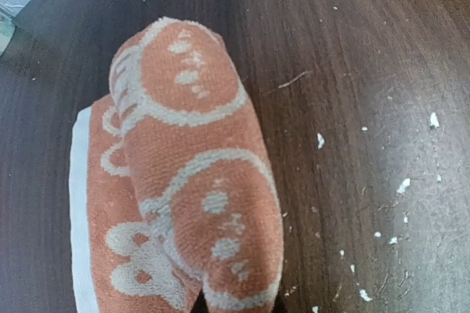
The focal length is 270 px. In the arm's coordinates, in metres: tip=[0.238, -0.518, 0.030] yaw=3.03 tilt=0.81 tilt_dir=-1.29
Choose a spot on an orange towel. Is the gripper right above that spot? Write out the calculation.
Orange towel: at (178, 217)
Going straight down, the gripper lands at: (254, 284)
Offset right in the image ≈ -0.005 m
Offset up in the image ≈ 0.027 m
Image right, in the arm's axes = (cos(yaw), sin(yaw)) = (cos(3.03), sin(3.03)) = (-0.994, 0.111)
Image up, in the arm's axes = (-sin(yaw), cos(yaw)) = (-0.111, -0.994)
Move = offset right × image right + offset up × image up = -0.005 × (-0.994, 0.111) + 0.027 × (-0.111, -0.994) = (0.002, -0.027) m
Goal = tip + move = (0.238, -0.518) + (0.002, -0.027) = (0.240, -0.545) m
Distance to move = √(0.002² + (-0.027)²) = 0.027 m
Lined up (within 0.02 m)? 0.027 ≥ 0.02, so no
